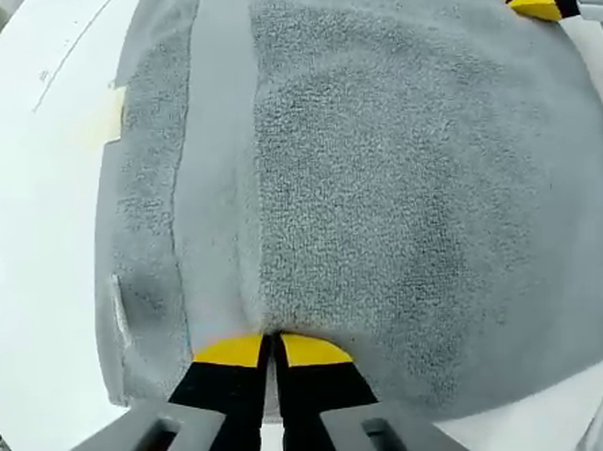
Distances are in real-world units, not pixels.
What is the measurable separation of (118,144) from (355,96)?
13.9 cm

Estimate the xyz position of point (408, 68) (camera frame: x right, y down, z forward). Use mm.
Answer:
(54, -76, 119)

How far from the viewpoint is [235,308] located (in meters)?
0.12

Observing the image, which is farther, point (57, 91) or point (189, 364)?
point (57, 91)

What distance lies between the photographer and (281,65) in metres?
0.13

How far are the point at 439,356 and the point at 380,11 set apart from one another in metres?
0.18

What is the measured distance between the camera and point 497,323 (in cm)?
10.6

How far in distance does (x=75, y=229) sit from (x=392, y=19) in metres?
0.23

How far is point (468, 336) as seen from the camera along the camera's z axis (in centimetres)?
10.7

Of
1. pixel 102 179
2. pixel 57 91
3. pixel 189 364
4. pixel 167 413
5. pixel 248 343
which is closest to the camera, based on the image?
pixel 167 413

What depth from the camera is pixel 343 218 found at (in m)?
0.12

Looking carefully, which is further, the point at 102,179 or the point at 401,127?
the point at 102,179

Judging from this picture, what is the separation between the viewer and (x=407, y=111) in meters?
0.12

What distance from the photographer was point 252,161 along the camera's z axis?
12.6 centimetres

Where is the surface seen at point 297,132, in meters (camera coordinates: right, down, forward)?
(-0.002, -0.042, 0.124)

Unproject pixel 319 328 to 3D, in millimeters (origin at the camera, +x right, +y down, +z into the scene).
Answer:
(7, 42, 112)

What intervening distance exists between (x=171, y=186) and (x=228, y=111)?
1.85 inches

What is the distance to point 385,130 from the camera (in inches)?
4.68

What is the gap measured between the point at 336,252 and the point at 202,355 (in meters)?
0.07

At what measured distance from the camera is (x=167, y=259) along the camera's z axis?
12.8cm

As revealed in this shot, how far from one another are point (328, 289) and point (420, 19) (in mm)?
150

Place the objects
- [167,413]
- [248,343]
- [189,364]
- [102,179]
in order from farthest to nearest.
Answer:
1. [102,179]
2. [189,364]
3. [248,343]
4. [167,413]

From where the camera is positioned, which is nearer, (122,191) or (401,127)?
(401,127)
